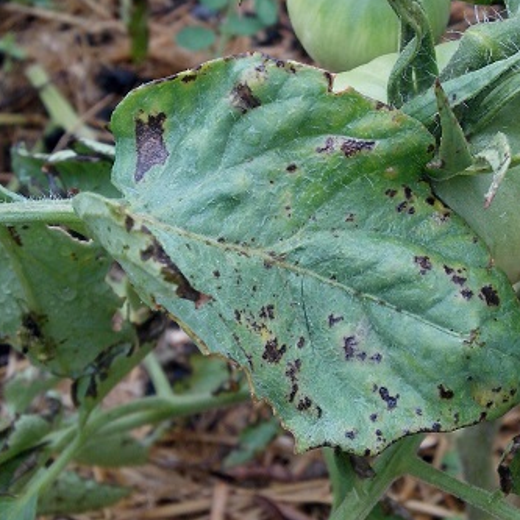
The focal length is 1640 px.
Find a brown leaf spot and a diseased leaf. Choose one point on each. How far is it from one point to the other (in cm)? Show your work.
Brown leaf spot: at (149, 144), depth ≈ 31.7 cm
Diseased leaf: at (311, 252), depth ≈ 30.4 cm
Difference across the image ≈ 3.7 cm
Depth difference = 31.7 - 30.4 = 1.3 cm
Straight-line distance = √(difference across the image² + depth difference²) = √(3.7² + 1.3²) = 3.9 cm
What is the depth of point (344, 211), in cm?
30.8
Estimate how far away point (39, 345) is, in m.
0.381
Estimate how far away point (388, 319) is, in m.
0.303
